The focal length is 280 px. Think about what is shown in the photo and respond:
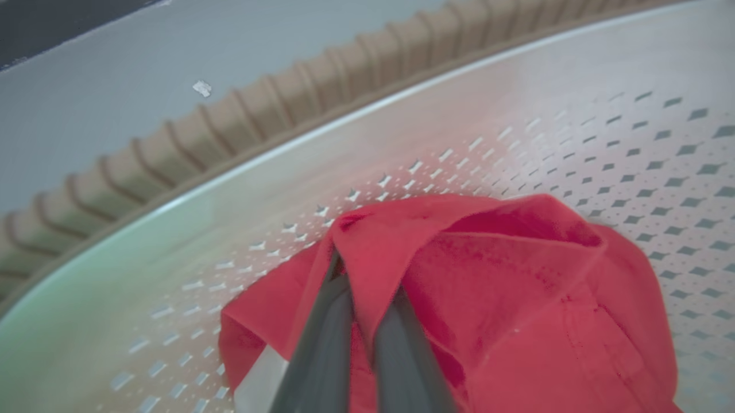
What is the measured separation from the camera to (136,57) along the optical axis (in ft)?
0.775

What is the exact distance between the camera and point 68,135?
8.57 inches

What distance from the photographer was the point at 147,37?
0.241m

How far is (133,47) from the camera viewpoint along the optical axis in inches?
9.38

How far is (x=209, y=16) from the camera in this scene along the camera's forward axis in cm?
24.8

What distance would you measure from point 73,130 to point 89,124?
14mm

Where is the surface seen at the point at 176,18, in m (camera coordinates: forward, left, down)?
(0.246, 0.171, -0.163)

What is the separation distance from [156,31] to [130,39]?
24mm

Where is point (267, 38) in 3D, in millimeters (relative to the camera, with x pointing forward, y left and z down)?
(244, 87, -140)

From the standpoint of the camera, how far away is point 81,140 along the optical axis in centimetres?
21.7

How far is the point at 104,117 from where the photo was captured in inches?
8.76

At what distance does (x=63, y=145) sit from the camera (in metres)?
0.216

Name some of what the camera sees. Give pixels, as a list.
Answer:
- red clothing (516, 287)

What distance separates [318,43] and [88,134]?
0.203 meters

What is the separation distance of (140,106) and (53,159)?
0.080 metres
